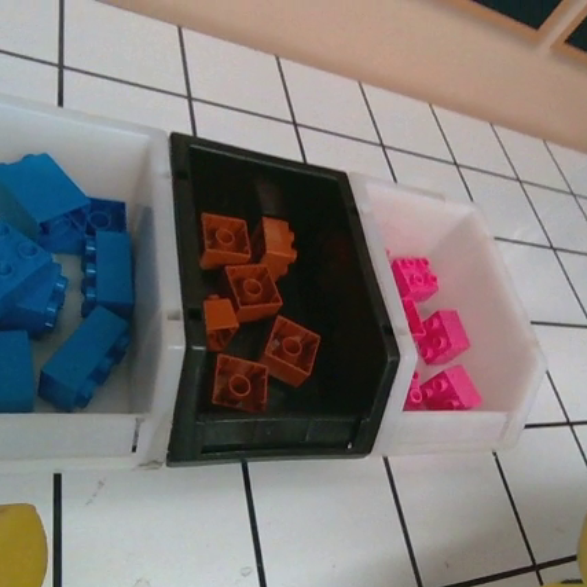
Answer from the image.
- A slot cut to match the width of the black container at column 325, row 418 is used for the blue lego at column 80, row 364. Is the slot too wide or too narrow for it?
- too wide
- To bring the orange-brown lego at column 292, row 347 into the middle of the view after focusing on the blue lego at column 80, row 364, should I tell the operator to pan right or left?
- right
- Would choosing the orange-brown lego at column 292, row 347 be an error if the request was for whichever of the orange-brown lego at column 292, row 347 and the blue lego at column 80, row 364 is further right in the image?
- no
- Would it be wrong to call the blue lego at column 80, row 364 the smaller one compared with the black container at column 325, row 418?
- no
